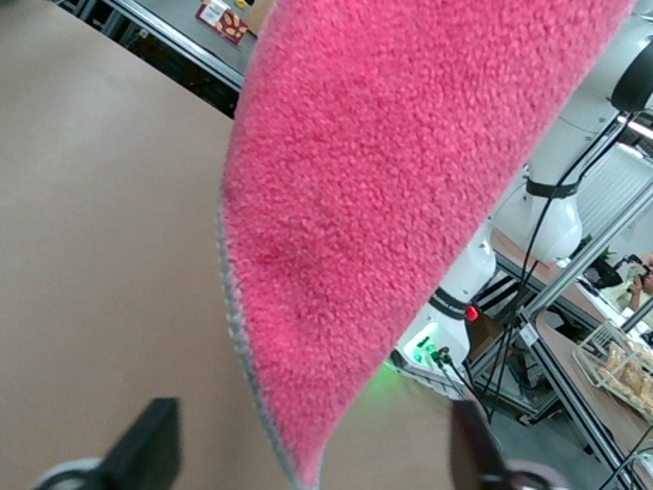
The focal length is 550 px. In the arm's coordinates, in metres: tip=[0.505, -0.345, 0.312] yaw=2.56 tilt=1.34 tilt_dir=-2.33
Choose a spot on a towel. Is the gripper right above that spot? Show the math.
Towel: at (451, 0)
Going straight down, the gripper lands at: (316, 416)
Gap right in the image ≈ -0.037 m, ignoring height (the point only appears right of the landing spot because of the viewpoint)
Gap up in the image ≈ 0.033 m
Image right, in the arm's axes = (cos(yaw), sin(yaw)) = (cos(2.56), sin(2.56)) = (-0.836, 0.549)
Image up, in the arm's axes = (-sin(yaw), cos(yaw)) = (-0.549, -0.836)
Move = gap right × image right + gap up × image up = -0.037 × (-0.836, 0.549) + 0.033 × (-0.549, -0.836) = (0.013, -0.048) m
Target = tip + move = (0.505, -0.345) + (0.013, -0.048) = (0.518, -0.393) m
Distance to move = √(0.013² + (-0.048)²) = 0.050 m
Lined up (within 0.02 m)? 0.050 ≥ 0.02, so no
